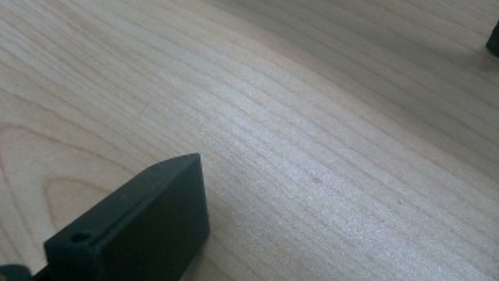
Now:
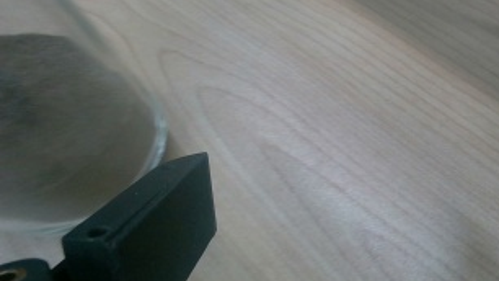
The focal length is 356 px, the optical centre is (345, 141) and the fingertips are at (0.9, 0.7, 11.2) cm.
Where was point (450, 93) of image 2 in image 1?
[403, 159]
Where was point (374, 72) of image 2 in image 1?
[295, 135]
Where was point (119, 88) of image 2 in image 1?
out of view
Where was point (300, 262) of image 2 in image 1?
out of view
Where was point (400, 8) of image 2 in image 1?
[337, 39]
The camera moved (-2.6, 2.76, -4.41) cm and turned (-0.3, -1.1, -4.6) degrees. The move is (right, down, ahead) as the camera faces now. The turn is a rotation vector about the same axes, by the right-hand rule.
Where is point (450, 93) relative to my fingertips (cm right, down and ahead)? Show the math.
Match in image 1: (403, 159)
Lens distortion: small
With the camera's turn undone = (403, 159) rotated by (0.3, 1.1, 4.6) degrees = (408, 162)
Disparity in y = 162 − 93 = 69 px
Pixels from centre = 162 − 141 = 21 px
Depth = (focal length × move down − pixels from centre × move ahead) / disparity = (356 × 2.76 − 21 × (-4.41)) / 69 = (982.56 − (-92.61)) / 69 = 1075.17 / 69 = 15.6 cm
Right of the camera = (x − centre x) × depth / focal length = (450 − 345) × 15.6 / 356 = 4.6 cm
Down from the camera = (y − centre y) × depth / focal length = (93 − 141) × 15.6 / 356 = -2.1 cm
Offset = (right, down, depth) − fingertips = (4.6, -2.1, 15.6) − (0.9, 0.7, 11.2) = (3.7, -2.8, 4.4) cm
If I closed now, would that point be between the fingertips? no
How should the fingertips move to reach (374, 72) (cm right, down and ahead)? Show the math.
Match in image 1: (295, 135)
Lens distortion: small
With the camera's turn undone = (295, 135) rotated by (0.3, 1.1, 4.6) degrees = (303, 129)
Disparity in x = 303 − 374 = -71 px
Pixels from centre = 303 − 345 = -42 px
Depth = (focal length × move right − pixels from centre × move ahead) / disparity = (356 × (-2.6) − (-42) × (-4.41)) / (-71) = (-925.6 − 185.22) / (-71) = -1110.82 / (-71) = 15.6 cm
Right of the camera = (x − centre x) × depth / focal length = (374 − 345) × 15.6 / 356 = 1.3 cm
Down from the camera = (y − centre y) × depth / focal length = (72 − 141) × 15.6 / 356 = -3.0 cm
Offset = (right, down, depth) − fingertips = (1.3, -3.0, 15.6) − (0.9, 0.7, 11.2) = (0.4, -3.7, 4.4) cm
If I closed now, would that point be between the fingertips? no
